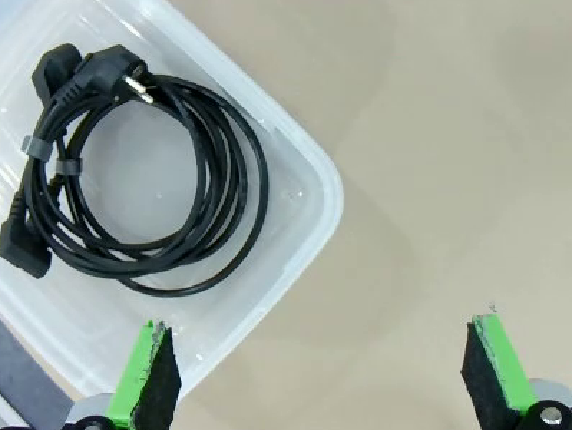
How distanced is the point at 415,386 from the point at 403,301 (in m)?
0.07

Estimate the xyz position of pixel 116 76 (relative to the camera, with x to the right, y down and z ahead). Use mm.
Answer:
(-111, -89, 319)

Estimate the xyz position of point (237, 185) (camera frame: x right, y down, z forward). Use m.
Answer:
(-0.035, -0.021, 0.373)

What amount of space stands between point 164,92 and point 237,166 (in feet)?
0.25

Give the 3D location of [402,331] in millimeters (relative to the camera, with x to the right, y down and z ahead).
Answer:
(91, 93, 398)

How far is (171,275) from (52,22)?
0.778 ft

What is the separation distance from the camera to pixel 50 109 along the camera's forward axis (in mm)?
335

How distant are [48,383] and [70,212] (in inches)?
49.17

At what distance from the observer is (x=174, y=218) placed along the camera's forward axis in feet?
1.30

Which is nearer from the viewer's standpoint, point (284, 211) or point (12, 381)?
point (284, 211)

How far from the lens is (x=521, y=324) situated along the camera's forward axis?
0.39 m

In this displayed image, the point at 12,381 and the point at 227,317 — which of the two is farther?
the point at 12,381

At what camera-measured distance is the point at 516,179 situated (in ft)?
1.26

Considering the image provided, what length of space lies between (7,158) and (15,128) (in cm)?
2.6

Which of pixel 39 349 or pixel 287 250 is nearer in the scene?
pixel 39 349

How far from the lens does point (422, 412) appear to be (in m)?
0.40

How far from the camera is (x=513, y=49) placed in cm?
37.6

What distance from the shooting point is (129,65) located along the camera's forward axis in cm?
32.0

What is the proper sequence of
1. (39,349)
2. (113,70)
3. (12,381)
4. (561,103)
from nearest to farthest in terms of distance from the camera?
(39,349)
(113,70)
(561,103)
(12,381)

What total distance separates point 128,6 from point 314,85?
0.548ft

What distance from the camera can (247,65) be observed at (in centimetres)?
39.2

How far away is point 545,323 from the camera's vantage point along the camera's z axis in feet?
1.27

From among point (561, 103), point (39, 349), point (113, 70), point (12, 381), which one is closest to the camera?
point (39, 349)
